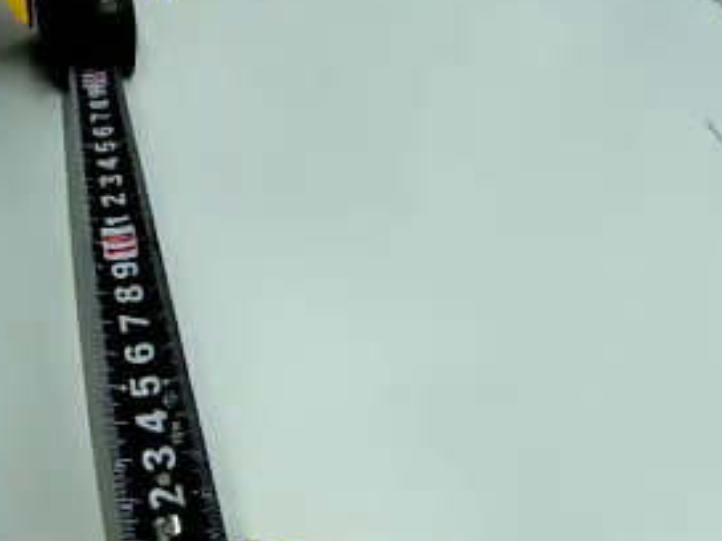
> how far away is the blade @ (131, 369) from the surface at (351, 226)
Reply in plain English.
It comes to 3.8 inches.
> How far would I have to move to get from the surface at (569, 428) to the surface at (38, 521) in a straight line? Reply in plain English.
About 6.3 inches, straight-line.
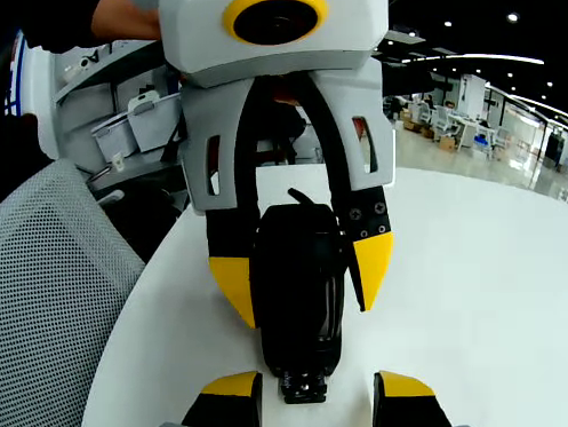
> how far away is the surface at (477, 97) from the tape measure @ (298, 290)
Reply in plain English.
It comes to 240.8 inches.
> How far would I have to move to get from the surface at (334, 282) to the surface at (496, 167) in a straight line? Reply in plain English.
About 178.6 inches, straight-line.
